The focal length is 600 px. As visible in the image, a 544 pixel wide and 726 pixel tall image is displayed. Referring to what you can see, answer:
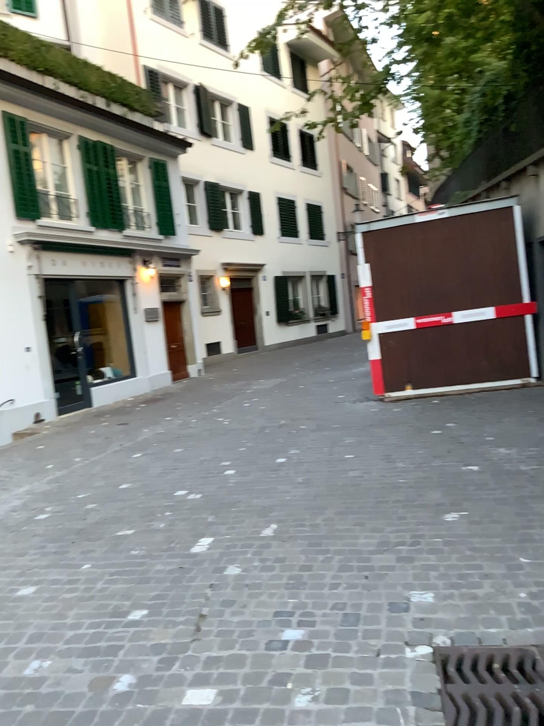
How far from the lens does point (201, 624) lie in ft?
9.09

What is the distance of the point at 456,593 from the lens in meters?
2.78

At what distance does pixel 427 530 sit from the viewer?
353 cm

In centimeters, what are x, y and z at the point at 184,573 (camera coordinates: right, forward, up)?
(-48, 335, -121)

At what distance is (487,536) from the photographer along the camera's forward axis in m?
3.33

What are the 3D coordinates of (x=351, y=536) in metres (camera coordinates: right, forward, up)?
(0.48, 3.60, -1.08)

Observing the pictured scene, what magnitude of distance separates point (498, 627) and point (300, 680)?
867 mm

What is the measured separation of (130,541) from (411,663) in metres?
2.22

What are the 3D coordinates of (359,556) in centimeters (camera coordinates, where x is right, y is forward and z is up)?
(49, 330, -110)

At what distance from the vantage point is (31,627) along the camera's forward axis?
2945mm

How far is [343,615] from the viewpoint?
2695 millimetres

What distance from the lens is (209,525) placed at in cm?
412

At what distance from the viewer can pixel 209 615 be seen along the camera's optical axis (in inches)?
112

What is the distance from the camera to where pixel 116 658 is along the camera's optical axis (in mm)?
2590
